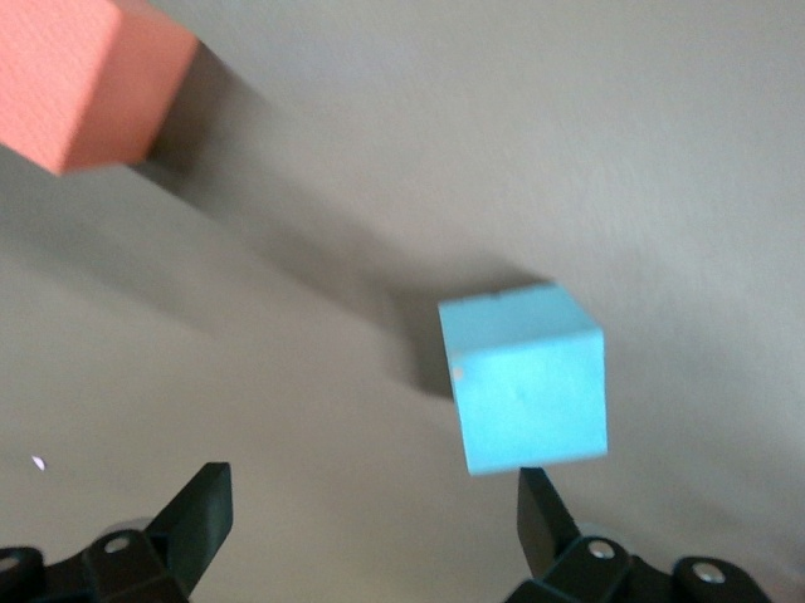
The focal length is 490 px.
A lid slides in horizontally and hides the blue block at pixel (528,378) only after hiding the orange block at pixel (82,76). From which side of the image does it enter: left or right?
Options: right | left
left
Which side of the frame, left or right, is free of the blue block at pixel (528,378)?
Options: right | left
left
